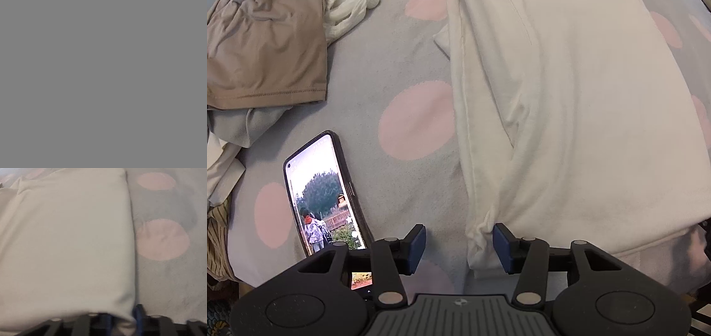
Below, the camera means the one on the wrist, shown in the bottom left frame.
depth of the surface at (x=167, y=223): 22.3 centimeters
line length the surface at (x=160, y=173) to the surface at (x=147, y=320): 32.2 centimeters
est. distance the surface at (x=3, y=257) to the surface at (x=9, y=218): 8.7 centimeters
shallower of the surface at (x=3, y=257) and the surface at (x=147, y=320): the surface at (x=147, y=320)
the surface at (x=52, y=241) depth from viewpoint: 21.2 centimeters
